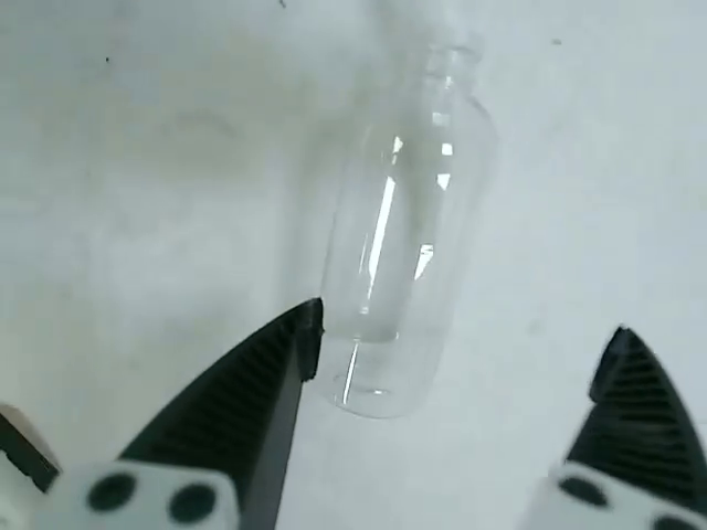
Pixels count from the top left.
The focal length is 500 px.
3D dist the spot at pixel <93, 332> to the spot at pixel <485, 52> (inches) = 6.7
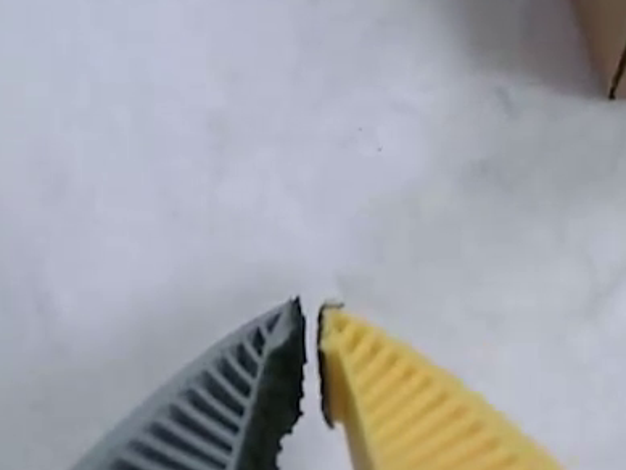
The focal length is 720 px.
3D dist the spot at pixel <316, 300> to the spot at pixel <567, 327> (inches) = 2.2
